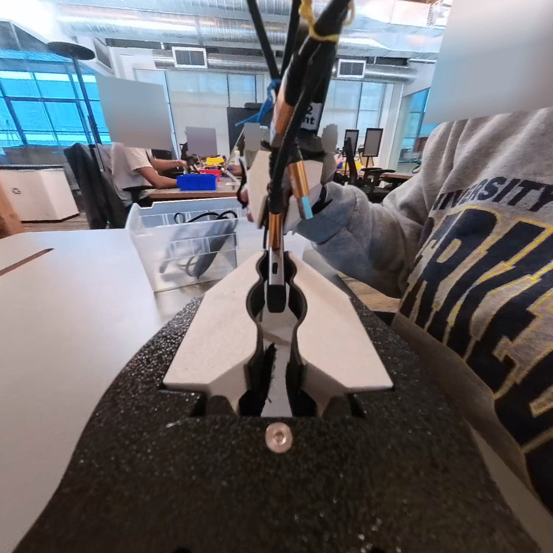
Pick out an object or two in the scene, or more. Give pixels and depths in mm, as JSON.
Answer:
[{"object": "hub", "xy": [276, 270], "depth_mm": 116}]

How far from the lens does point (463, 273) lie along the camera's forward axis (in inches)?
8.52

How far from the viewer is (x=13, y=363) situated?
230mm

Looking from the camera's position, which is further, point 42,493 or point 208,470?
point 42,493

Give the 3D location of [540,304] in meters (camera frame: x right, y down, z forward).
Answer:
(0.183, 0.019, 0.161)

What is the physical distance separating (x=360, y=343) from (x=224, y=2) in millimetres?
5142

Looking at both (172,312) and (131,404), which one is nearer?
(131,404)

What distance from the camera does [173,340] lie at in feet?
0.25

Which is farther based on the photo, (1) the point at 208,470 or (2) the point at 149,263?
(2) the point at 149,263

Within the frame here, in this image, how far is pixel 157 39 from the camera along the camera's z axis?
4045 millimetres

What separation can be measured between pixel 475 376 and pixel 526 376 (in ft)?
0.14

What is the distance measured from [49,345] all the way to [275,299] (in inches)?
11.37

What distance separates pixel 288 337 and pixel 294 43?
274 millimetres

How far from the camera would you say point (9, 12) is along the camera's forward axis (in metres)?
2.90

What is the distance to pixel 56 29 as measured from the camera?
3.58 m

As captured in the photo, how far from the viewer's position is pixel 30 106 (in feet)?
13.81

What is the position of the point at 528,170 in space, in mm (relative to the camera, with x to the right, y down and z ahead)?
(202, -86, 186)

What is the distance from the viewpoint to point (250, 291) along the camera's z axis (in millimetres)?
99
